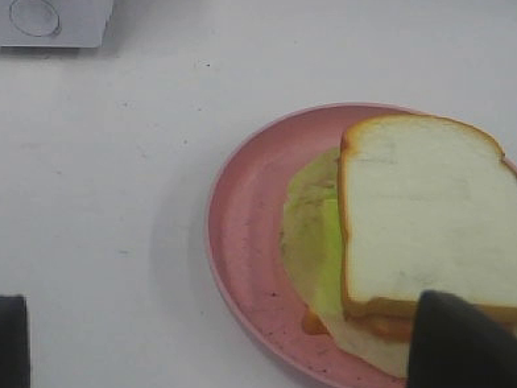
Please report the distance between the fingertips and the round button at (33,16). Report lengths in mm. Answer: It's 424 mm.
Which way is the pink plate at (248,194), left or right of the gripper jaws? Answer: For the pink plate, it's right.
What's the distance from the claw tips to the sandwich in mm? Answer: My estimate: 277 mm.
Project the fingertip-to-pink plate vector onto the approach axis: how long is it in mm? Answer: Approximately 301 mm.
